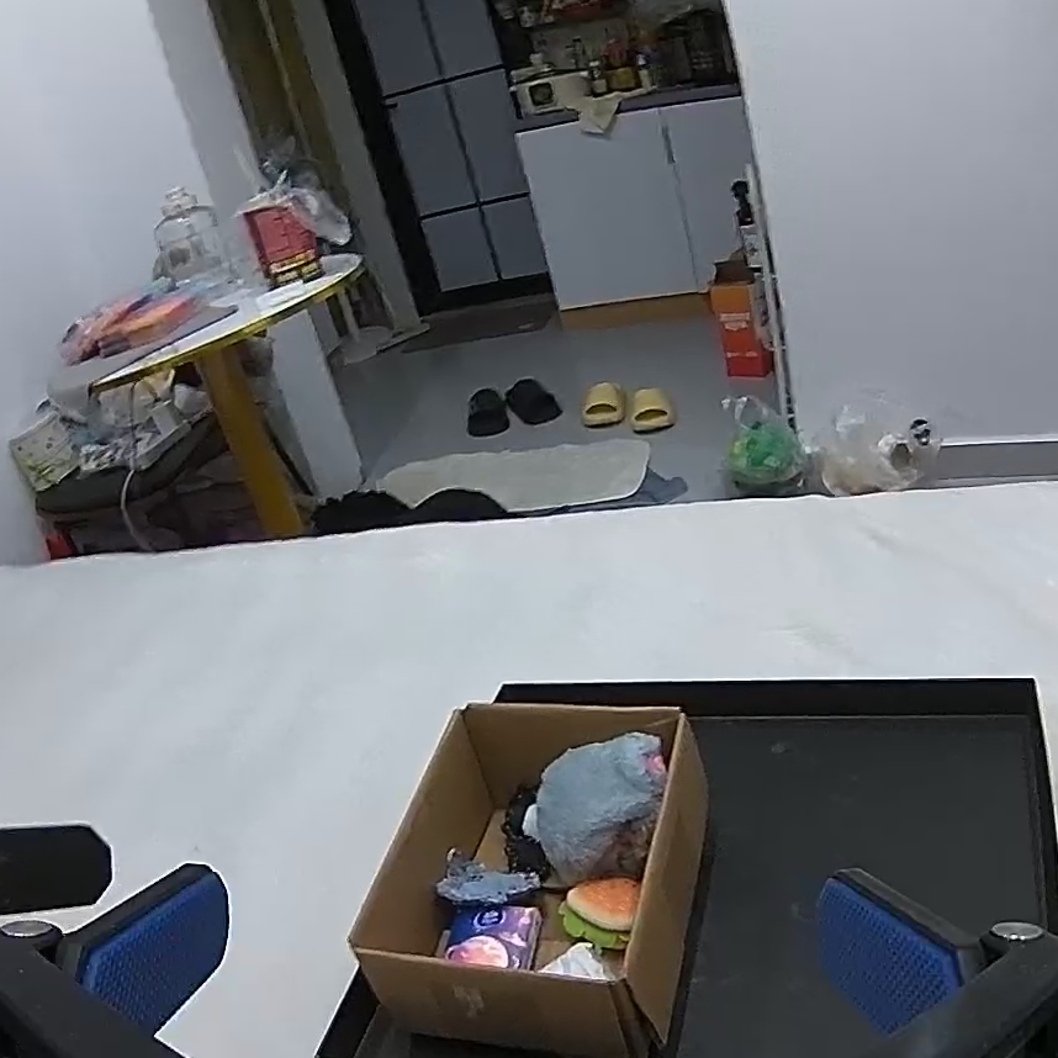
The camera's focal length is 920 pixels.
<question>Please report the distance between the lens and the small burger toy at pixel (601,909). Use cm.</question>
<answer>46.3 cm</answer>
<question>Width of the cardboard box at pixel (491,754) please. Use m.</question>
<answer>0.159 m</answer>
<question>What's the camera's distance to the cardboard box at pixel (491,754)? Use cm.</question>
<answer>55.6 cm</answer>
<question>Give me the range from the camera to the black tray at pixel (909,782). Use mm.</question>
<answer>517 mm</answer>
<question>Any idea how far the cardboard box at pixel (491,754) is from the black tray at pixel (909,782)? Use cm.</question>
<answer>25.6 cm</answer>
